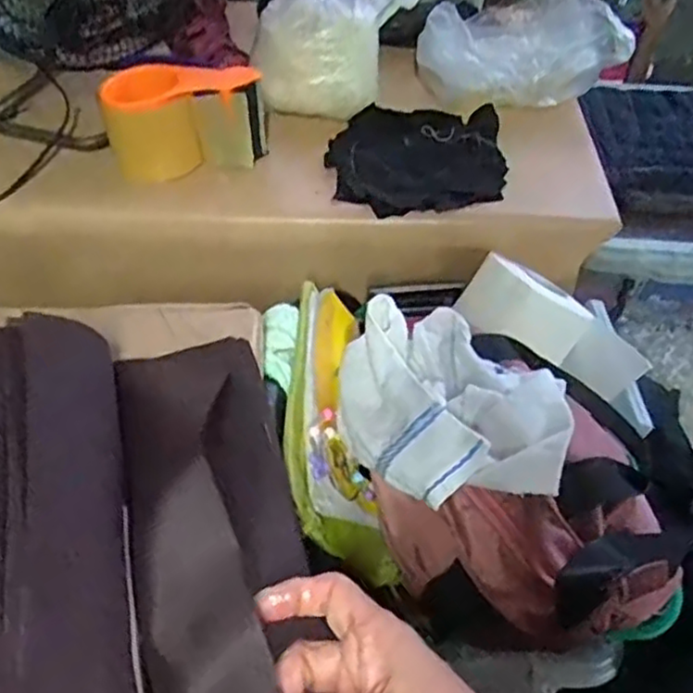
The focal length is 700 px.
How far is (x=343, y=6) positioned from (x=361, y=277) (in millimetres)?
289

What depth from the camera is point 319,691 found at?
331mm

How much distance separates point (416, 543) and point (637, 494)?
15.9 cm

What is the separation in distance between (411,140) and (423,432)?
0.372 m

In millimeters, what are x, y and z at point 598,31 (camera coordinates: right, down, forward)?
(282, -353, 789)

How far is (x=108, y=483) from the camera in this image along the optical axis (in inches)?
15.50

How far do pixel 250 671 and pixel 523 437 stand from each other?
0.232m

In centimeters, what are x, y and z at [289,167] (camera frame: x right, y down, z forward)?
(-5.8, -18.3, 72.0)

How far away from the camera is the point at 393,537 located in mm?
537

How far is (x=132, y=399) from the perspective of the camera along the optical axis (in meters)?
0.463

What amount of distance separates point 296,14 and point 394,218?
0.261 meters

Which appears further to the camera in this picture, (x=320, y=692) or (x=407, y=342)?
(x=407, y=342)

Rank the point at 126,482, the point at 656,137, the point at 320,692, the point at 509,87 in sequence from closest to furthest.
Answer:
the point at 320,692
the point at 126,482
the point at 509,87
the point at 656,137

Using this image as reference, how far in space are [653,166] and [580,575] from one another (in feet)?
1.912

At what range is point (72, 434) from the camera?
0.398 meters

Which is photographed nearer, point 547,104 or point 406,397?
point 406,397

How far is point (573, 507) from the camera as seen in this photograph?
50.2cm

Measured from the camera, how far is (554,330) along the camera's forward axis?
2.093 ft

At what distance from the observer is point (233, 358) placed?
1.673ft

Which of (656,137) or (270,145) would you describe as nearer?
(270,145)

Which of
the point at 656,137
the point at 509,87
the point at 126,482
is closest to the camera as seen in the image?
the point at 126,482

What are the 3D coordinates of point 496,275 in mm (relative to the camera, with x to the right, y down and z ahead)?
(140, -66, 660)

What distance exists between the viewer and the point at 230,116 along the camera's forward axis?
68.7 cm
